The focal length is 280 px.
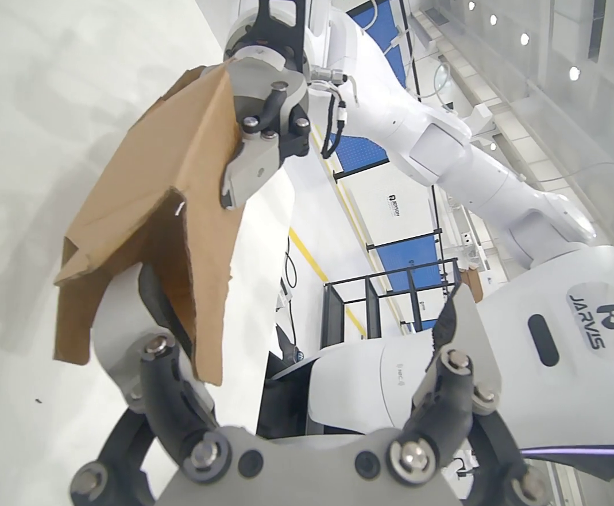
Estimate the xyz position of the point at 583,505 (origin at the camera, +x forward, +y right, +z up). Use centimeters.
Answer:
(294.0, 371.8, -337.0)

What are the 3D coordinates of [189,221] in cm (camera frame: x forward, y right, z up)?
(9.9, -4.2, 1.1)

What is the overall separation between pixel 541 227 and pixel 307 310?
172.6 cm

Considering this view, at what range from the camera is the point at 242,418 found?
367mm

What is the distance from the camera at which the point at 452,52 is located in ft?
16.742

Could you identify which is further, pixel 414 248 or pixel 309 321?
pixel 414 248

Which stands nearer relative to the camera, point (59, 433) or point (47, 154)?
point (59, 433)

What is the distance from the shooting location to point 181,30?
0.430 metres

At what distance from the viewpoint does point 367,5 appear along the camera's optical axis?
2.216 m

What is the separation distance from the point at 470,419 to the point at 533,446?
0.415 metres

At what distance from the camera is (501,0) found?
4029 mm

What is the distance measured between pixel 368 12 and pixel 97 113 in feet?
9.083

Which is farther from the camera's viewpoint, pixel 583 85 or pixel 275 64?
pixel 583 85

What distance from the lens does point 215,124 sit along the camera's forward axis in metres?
0.123

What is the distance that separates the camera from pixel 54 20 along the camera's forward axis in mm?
244

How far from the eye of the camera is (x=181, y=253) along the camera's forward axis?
12.0 centimetres

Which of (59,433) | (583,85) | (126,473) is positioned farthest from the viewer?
(583,85)

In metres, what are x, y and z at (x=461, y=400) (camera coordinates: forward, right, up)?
(0.068, 0.041, -0.039)

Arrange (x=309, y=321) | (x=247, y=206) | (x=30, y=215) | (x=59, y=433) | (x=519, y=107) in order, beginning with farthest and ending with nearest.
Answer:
(x=519, y=107)
(x=309, y=321)
(x=247, y=206)
(x=30, y=215)
(x=59, y=433)

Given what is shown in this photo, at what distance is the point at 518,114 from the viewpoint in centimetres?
447.0

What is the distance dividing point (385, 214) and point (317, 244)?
1643 mm

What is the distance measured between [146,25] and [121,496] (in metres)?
0.497

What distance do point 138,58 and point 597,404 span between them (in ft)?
2.195
